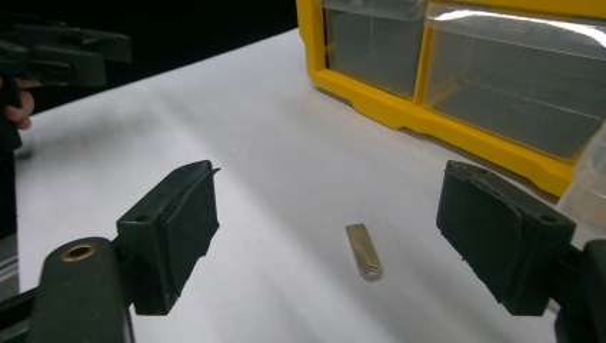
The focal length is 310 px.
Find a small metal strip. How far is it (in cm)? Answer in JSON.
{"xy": [365, 253], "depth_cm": 18.4}
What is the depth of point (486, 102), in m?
0.214
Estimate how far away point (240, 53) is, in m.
0.465
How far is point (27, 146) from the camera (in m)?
0.315
